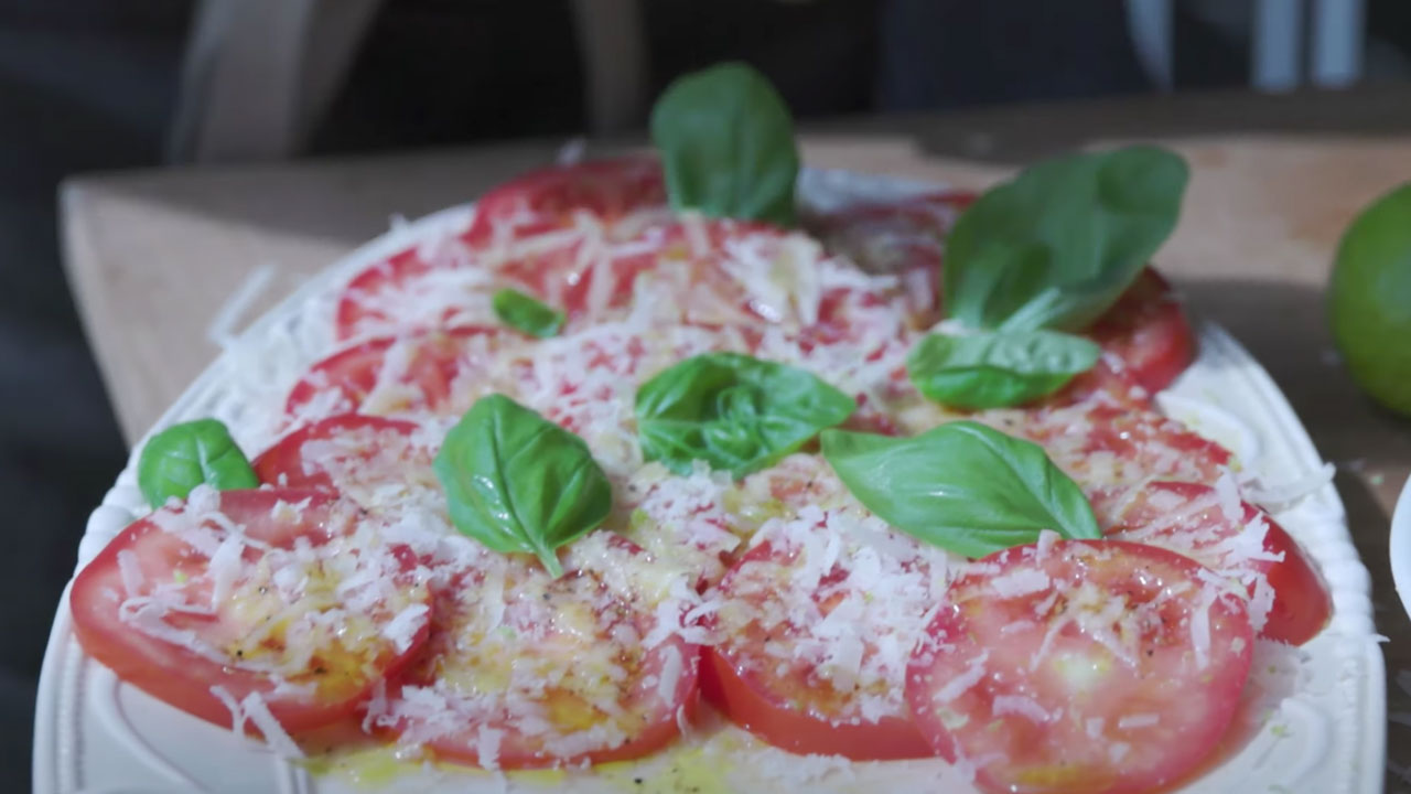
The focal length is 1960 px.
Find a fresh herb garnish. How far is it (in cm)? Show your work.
Position in the image: (961, 486)
Edges: (822, 452), (1097, 521)
Span in pixels = sqrt((1097 - 822)**2 + (521 - 452)**2) = 284 px
Physical span ~ 6.3 cm
Depth = focal length * physical span / span in pixels = 1960 * 6.3 / 284 = 43.5 cm
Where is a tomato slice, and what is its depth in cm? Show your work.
Position in the image: (252, 607)
Edges: (69, 598), (424, 612)
Span in pixels = sqrt((424 - 69)**2 + (612 - 598)**2) = 355 px
Physical span ~ 7.5 cm
Depth = focal length * physical span / span in pixels = 1960 * 7.5 / 355 = 41.4 cm
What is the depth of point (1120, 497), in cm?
44.8
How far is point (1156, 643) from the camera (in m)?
0.397
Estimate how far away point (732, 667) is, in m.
0.410
